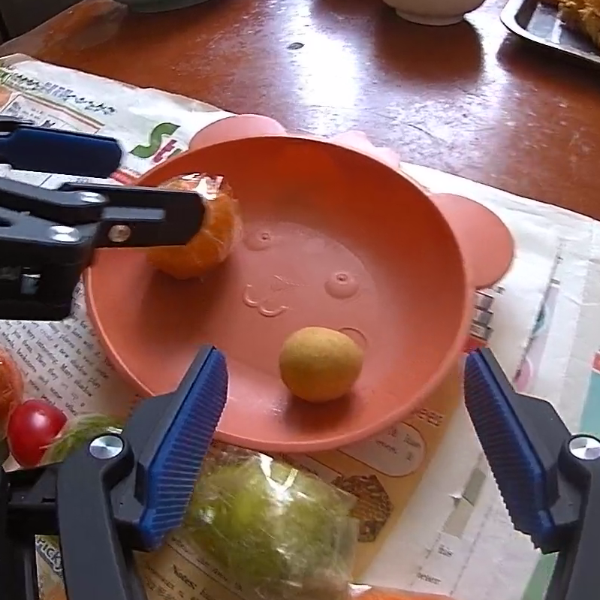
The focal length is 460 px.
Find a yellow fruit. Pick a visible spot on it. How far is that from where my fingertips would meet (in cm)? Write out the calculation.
Where the fingertips would meet: pixel (348, 369), depth ≈ 12.9 cm
Yellow fruit: pixel (319, 362), depth ≈ 14.2 cm
Forward = object depth - fingertip depth = 14.2 - 12.9 = 1.3 cm
Right of the fingertips ≈ -0.9 cm
Down from the fingertips ≈ 0.1 cm
Straight-line distance = √(forward² + right² + down²) = √(1.3² + (-0.9)² + 0.1²) = 1.6 cm
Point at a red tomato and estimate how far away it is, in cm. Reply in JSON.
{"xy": [34, 426], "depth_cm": 12.8}
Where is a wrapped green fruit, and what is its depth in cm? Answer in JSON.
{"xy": [274, 529], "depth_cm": 9.8}
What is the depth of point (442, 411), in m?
0.15
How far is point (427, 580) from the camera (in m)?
0.12
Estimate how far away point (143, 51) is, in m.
0.35
